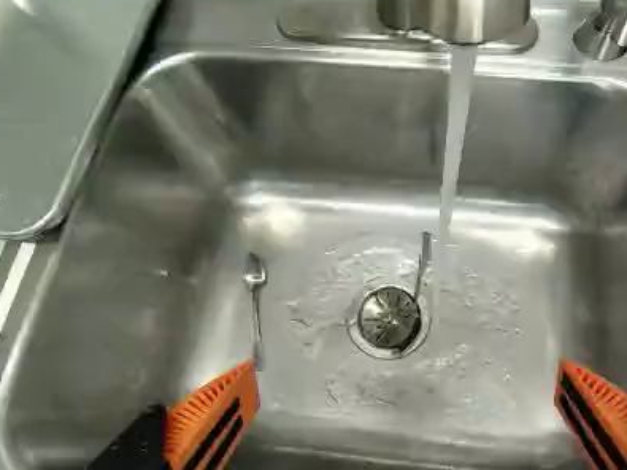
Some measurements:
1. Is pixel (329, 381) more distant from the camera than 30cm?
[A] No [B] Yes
B
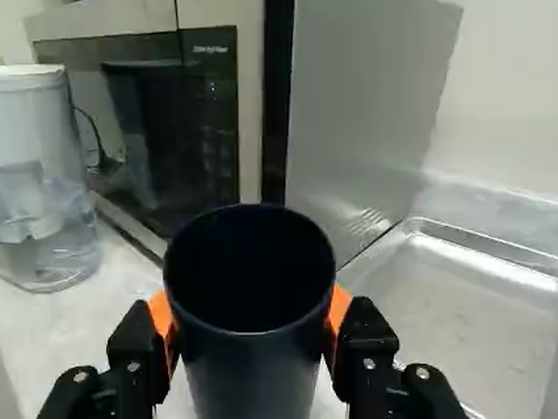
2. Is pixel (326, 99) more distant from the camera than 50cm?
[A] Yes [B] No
B
